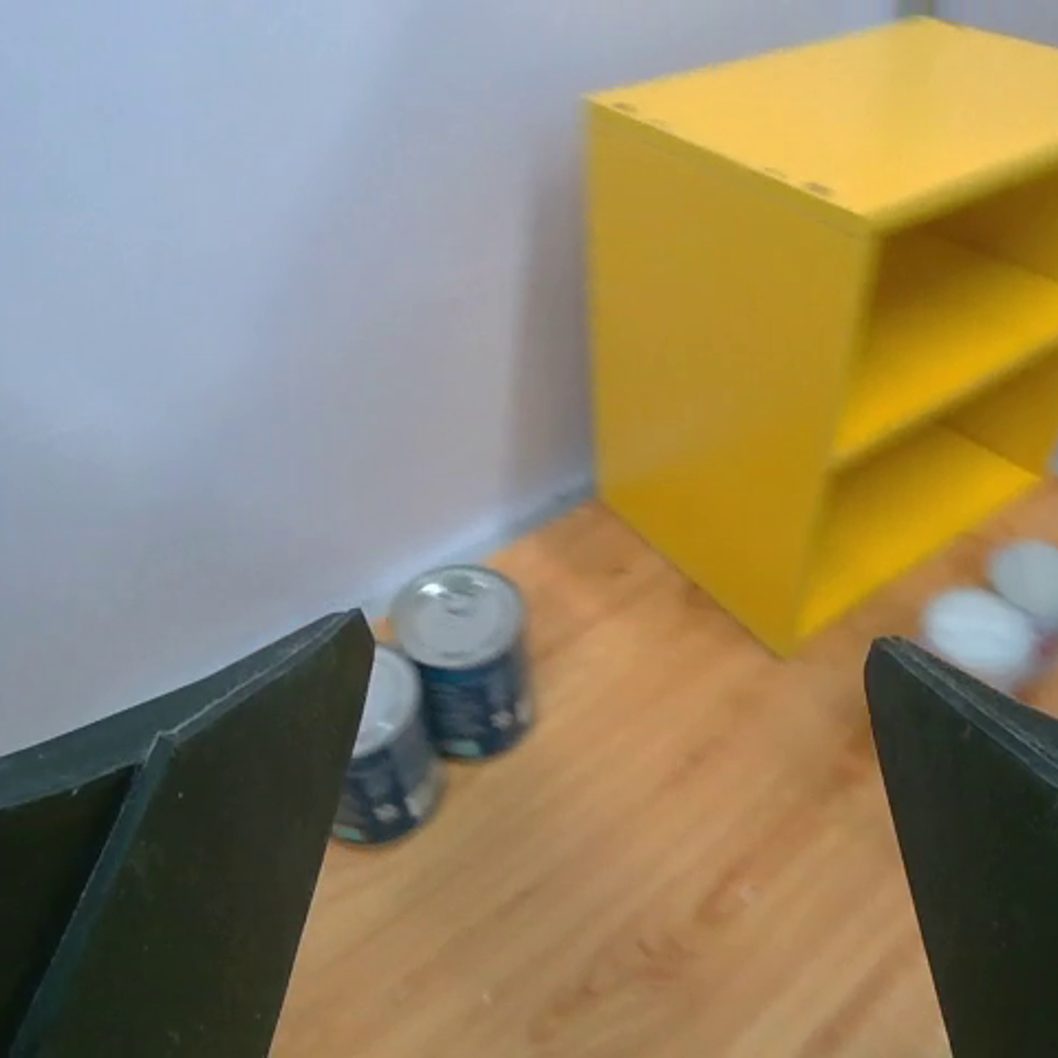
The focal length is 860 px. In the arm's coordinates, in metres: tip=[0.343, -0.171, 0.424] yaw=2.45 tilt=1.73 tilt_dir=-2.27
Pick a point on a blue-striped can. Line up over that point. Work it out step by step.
Blue-striped can: at (393, 787)
Where the gripper would land: below the picture
Offset right in the picture ~ -0.151 m
Offset up in the picture ~ 0.188 m
Picture right, in the arm's axes = (cos(yaw), sin(yaw)) = (cos(2.45), sin(2.45)) = (-0.770, 0.638)
Picture up, in the arm's axes = (-sin(yaw), cos(yaw)) = (-0.638, -0.770)
Move = offset right * picture right + offset up * picture up = -0.151 * (-0.770, 0.638) + 0.188 * (-0.638, -0.770) = (-0.004, -0.241) m
New position = tip + move = (0.343, -0.171) + (-0.004, -0.241) = (0.339, -0.412) m
Distance to move = sqrt((-0.004)**2 + (-0.241)**2) = 0.241 m
Lined up before the move (within 0.02 m)? 0.241 >= 0.02, so no
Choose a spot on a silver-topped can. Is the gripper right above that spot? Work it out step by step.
Silver-topped can: at (461, 616)
Where the gripper would land: below the picture
Offset right in the picture ~ -0.117 m
Offset up in the picture ~ 0.284 m
Picture right, in the arm's axes = (cos(yaw), sin(yaw)) = (cos(2.45), sin(2.45)) = (-0.770, 0.638)
Picture up, in the arm's axes = (-sin(yaw), cos(yaw)) = (-0.638, -0.770)
Move = offset right * picture right + offset up * picture up = -0.117 * (-0.770, 0.638) + 0.284 * (-0.638, -0.770) = (-0.091, -0.293) m
New position = tip + move = (0.343, -0.171) + (-0.091, -0.293) = (0.252, -0.464) m
Distance to move = sqrt((-0.091)**2 + (-0.293)**2) = 0.307 m
Lined up (within 0.02 m)? 0.307 >= 0.02, so no
